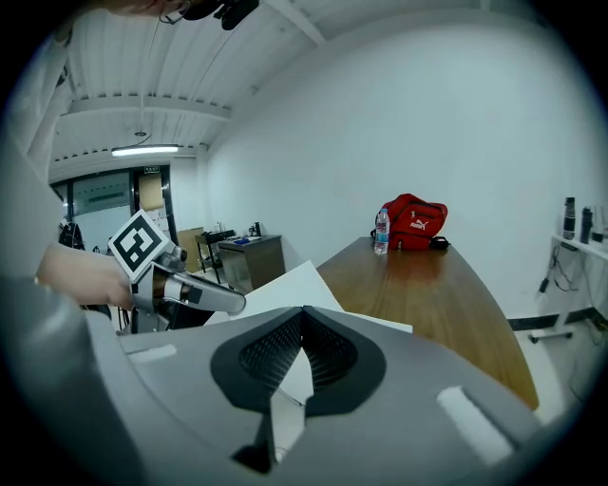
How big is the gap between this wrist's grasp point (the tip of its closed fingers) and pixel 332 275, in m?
0.425

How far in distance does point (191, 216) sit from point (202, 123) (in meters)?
1.979

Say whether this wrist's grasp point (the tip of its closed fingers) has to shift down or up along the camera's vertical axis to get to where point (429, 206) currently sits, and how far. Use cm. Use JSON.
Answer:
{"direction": "up", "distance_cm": 22.3}

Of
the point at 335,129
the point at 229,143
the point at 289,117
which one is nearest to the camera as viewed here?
the point at 335,129

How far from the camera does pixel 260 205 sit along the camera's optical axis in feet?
5.511

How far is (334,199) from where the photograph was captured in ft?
3.656

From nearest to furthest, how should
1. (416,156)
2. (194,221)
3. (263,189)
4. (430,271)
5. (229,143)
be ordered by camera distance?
(430,271)
(416,156)
(263,189)
(229,143)
(194,221)

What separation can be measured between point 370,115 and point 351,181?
51.8cm

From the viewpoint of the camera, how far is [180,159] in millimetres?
2443

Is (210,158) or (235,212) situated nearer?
(235,212)

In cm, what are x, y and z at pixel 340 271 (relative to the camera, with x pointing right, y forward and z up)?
(13.8, 53.9, -12.5)

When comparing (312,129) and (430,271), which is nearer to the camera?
(430,271)

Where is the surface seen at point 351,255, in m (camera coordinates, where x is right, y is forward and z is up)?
(0.232, 0.684, -0.085)

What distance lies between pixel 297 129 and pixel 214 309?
1.506 meters

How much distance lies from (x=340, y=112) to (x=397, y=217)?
932 mm

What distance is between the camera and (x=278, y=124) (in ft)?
4.177

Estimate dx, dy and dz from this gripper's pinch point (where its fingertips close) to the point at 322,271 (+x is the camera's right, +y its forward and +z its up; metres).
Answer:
(0.077, 0.447, -0.078)

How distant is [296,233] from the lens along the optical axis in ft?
4.676

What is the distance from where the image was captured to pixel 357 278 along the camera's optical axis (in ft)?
1.501

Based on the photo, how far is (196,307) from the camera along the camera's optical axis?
14.0cm

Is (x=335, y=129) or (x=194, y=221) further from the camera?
(x=194, y=221)

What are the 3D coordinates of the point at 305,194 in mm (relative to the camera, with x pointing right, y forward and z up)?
(6, 1268, 404)

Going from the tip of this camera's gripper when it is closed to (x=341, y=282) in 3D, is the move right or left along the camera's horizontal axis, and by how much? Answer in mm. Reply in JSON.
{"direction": "right", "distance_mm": 128}

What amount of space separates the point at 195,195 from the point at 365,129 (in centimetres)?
356.9

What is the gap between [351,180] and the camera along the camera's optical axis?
3.285 ft

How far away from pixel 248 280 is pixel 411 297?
1394 millimetres

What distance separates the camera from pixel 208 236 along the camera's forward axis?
6.666ft
